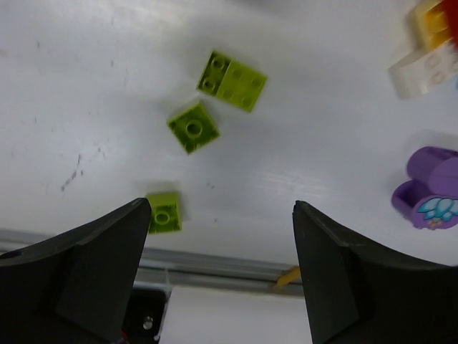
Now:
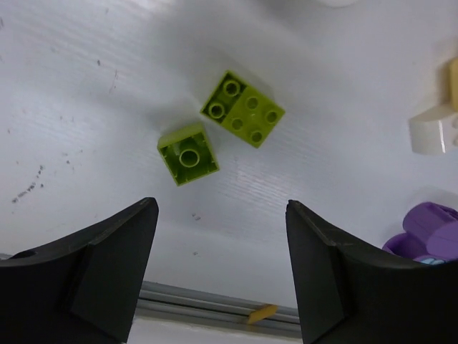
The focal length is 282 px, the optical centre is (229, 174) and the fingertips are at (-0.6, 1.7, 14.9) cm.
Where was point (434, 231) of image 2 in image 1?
[433, 170]
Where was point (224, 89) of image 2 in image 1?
[211, 67]
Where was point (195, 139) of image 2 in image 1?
[195, 113]
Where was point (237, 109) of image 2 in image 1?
[225, 81]
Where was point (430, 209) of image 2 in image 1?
[430, 153]
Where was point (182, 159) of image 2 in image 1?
[188, 131]
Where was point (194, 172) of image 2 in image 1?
[200, 140]
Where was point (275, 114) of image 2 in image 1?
[258, 80]
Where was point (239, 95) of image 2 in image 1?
[225, 69]
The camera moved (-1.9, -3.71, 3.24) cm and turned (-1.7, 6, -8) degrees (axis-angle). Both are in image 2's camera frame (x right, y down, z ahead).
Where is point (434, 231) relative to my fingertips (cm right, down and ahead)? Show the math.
Same point in image 1: (433, 170)
Lens distortion: small
Corrected for the turn = (433, 170) rotated by (1.7, -6, 8) degrees = (390, 187)
Disparity in x = 390 - 434 = -44 px
Pixels from centre = 390 - 229 = 161 px
Depth = (focal length * move right - pixels from centre * move ahead) / disparity = (282 * (-1.9) - 161 * 3.24) / (-44) = (-535.8 - 521.64) / (-44) = -1057.44 / (-44) = 24.0 cm
Right of the camera ≈ 17.7 cm
Down from the camera ≈ 5.0 cm
Offset = (right, down, depth) - fingertips = (17.7, 5.0, 24.0) - (-0.6, 1.7, 14.9) = (18.3, 3.3, 9.1) cm
Between the fingers? no
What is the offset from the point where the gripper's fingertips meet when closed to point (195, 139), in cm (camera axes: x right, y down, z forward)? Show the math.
Same point in image 1: (195, 113)
Lens distortion: small
Corrected for the turn = (195, 113) rotated by (1.7, -6, 8) degrees = (174, 97)
Disparity in y = 97 - 139 = -42 px
Pixels from centre = 97 - 174 = -77 px
Depth = (focal length * move down - pixels from centre * move ahead) / disparity = (282 * (-3.71) - (-77) * 3.24) / (-42) = (-1046.22 - (-249.48)) / (-42) = -796.74 / (-42) = 19.0 cm
Right of the camera = (x - centre x) * depth / focal length = (195 - 229) * 19.0 / 282 = -2.3 cm
Down from the camera = (y - centre y) * depth / focal length = (139 - 174) * 19.0 / 282 = -2.4 cm
Offset = (right, down, depth) - fingertips = (-2.3, -2.4, 19.0) - (-0.6, 1.7, 14.9) = (-1.7, -4.1, 4.1) cm
Between the fingers? no
